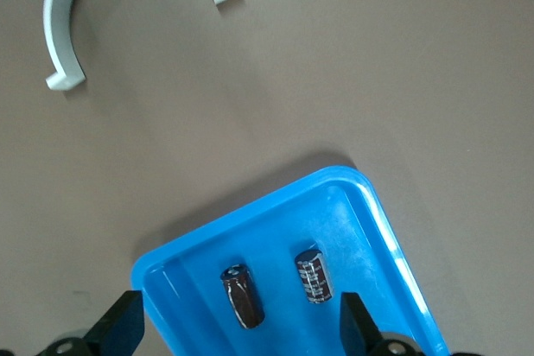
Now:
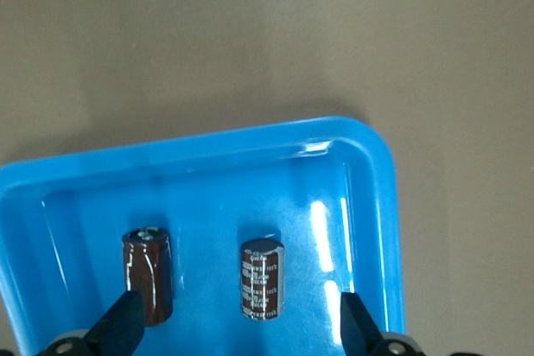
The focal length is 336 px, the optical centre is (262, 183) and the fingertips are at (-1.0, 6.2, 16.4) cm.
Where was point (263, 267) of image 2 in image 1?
[312, 269]
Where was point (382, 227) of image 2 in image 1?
[378, 224]
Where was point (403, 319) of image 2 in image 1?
[412, 275]
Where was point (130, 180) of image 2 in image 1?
[212, 241]
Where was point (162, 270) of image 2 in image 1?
[250, 290]
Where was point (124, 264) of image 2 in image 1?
[227, 293]
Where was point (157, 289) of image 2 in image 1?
[251, 302]
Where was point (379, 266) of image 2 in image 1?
[386, 247]
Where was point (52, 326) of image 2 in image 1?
[193, 344]
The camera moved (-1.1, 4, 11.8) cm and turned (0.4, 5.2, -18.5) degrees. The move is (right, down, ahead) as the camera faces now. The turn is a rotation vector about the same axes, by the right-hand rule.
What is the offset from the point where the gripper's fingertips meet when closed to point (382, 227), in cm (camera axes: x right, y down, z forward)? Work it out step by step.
Match in image 1: (378, 224)
Lens distortion: small
Corrected for the turn = (378, 224) rotated by (-0.4, -5.2, 18.5) degrees = (327, 254)
Disparity in x = 327 - 382 = -55 px
Pixels from centre = 327 - 262 = 65 px
Depth = (focal length * move right - pixels from centre * move ahead) / disparity = (336 * (-1.1) - 65 * 11.8) / (-55) = (-369.6 - 767) / (-55) = -1136.6 / (-55) = 20.7 cm
Right of the camera = (x - centre x) * depth / focal length = (382 - 262) * 20.7 / 336 = 7.4 cm
Down from the camera = (y - centre y) * depth / focal length = (227 - 183) * 20.7 / 336 = 2.7 cm
From the fingertips = (right, down, depth) - fingertips = (7.4, 2.7, 20.7) - (-1.0, 6.2, 16.4) = (8.4, -3.5, 4.3) cm
Would closing now pinch that exact spot? no
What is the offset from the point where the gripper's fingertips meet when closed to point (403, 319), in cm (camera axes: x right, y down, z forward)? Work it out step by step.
Match in image 1: (412, 275)
Lens distortion: small
Corrected for the turn = (412, 275) rotated by (-0.4, -5.2, 18.5) degrees = (342, 311)
Disparity in x = 342 - 403 = -61 px
Pixels from centre = 342 - 262 = 80 px
Depth = (focal length * move right - pixels from centre * move ahead) / disparity = (336 * (-1.1) - 80 * 11.8) / (-61) = (-369.6 - 944) / (-61) = -1313.6 / (-61) = 21.5 cm
Right of the camera = (x - centre x) * depth / focal length = (403 - 262) * 21.5 / 336 = 9.0 cm
Down from the camera = (y - centre y) * depth / focal length = (319 - 183) * 21.5 / 336 = 8.7 cm
From the fingertips = (right, down, depth) - fingertips = (9.0, 8.7, 21.5) - (-1.0, 6.2, 16.4) = (10.0, 2.5, 5.1) cm
Would closing now pinch that exact spot? no
